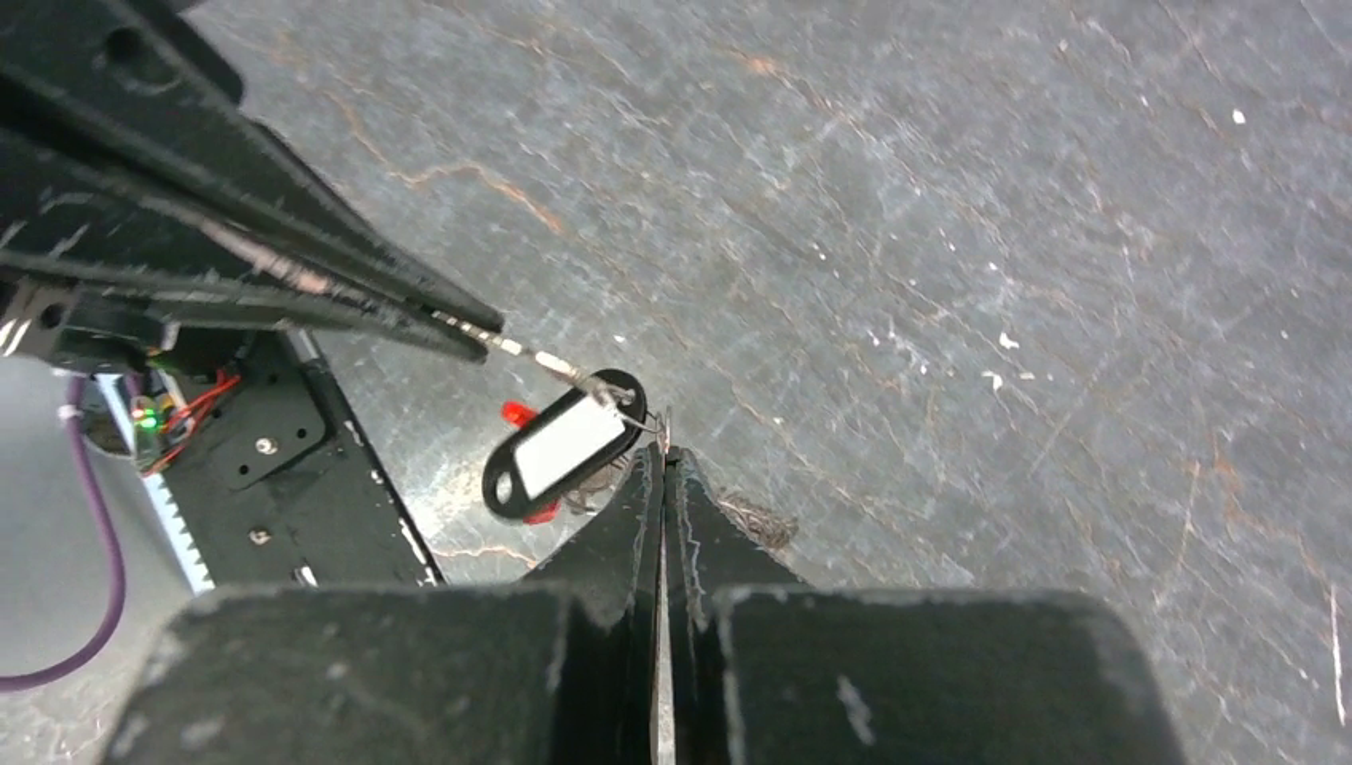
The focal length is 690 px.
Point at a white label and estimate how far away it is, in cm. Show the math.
Location: (584, 429)
Endpoints: (521, 475), (609, 410)
Size in the image = √((609 - 521)² + (475 - 410)²) = 109 px
Actual size ≈ 2.7 cm
Depth = focal length × actual size / size in the image = 690 × 2.7 / 109 = 17.1 cm
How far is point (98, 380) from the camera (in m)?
0.430
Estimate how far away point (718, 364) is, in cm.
40.9
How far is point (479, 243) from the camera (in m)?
0.432
